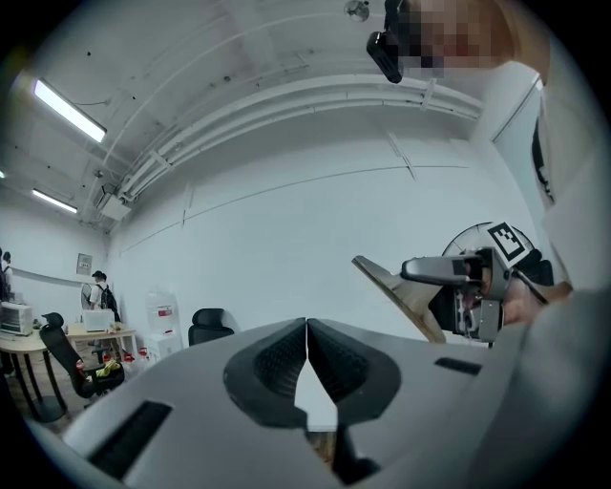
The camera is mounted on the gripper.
Between the spot at pixel (262, 147) and the spot at pixel (365, 207), the one that comes first in depth is the spot at pixel (365, 207).
Between the spot at pixel (380, 171) and the spot at pixel (291, 173), the one that comes first in depth is the spot at pixel (380, 171).
Between the spot at pixel (294, 112) and the spot at pixel (435, 225), the one that comes first in depth is the spot at pixel (435, 225).
Straight-line distance, the spot at pixel (380, 171) to the spot at pixel (242, 125): 53.7 inches.
